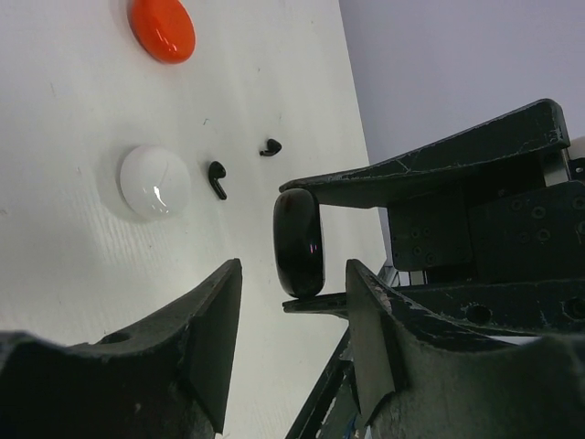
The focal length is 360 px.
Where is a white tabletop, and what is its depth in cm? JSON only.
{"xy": [73, 274], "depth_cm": 18.4}
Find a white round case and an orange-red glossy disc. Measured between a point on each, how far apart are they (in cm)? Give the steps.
White round case: pixel (155, 181), depth ≈ 21.6 cm
Orange-red glossy disc: pixel (162, 29), depth ≈ 23.7 cm
Difference across the image ≈ 10.4 cm
Depth difference = 23.7 - 21.6 = 2.1 cm
Straight-line distance = √(difference across the image² + depth difference²) = √(10.4² + 2.1²) = 10.6 cm
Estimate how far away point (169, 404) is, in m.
0.061
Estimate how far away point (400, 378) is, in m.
0.073
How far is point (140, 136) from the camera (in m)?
0.234
